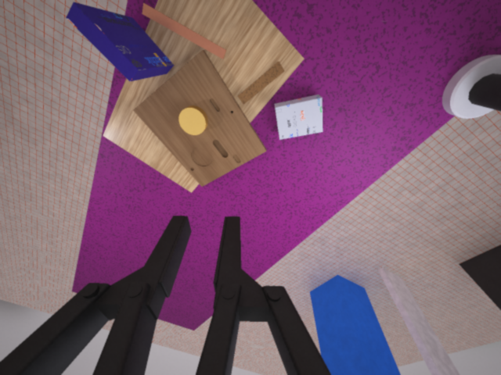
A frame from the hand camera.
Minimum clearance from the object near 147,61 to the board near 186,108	9 millimeters
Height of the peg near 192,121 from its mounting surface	17 millimeters
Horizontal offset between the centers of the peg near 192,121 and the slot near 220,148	73 millimeters
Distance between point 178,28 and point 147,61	84 millimeters
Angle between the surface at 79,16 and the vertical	89°
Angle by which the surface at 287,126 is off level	0°
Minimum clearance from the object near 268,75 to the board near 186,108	7 millimeters
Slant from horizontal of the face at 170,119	0°
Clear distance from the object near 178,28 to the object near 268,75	57 millimeters
